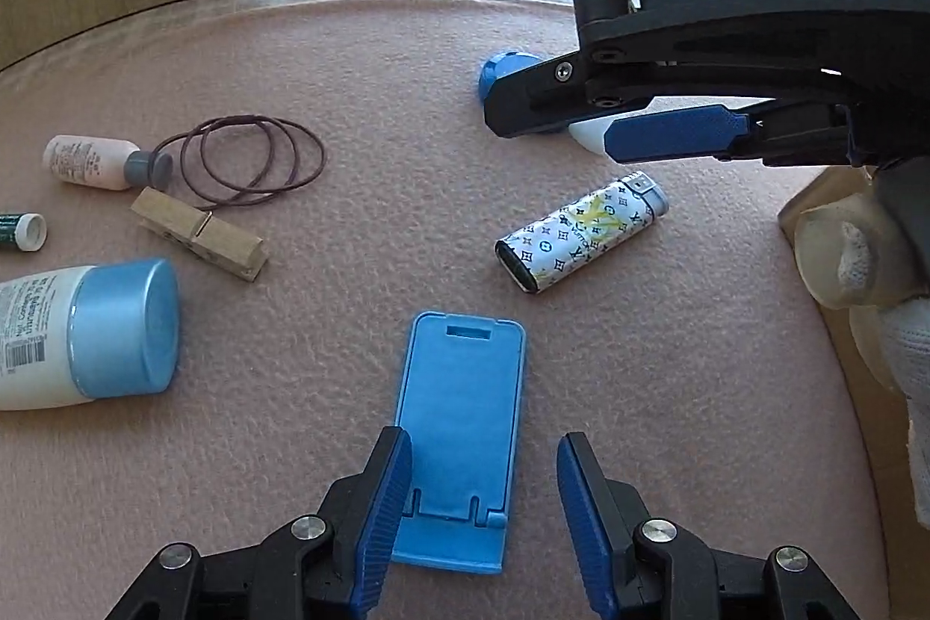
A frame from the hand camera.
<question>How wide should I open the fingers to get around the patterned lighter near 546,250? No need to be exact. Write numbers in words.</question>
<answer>one inch</answer>
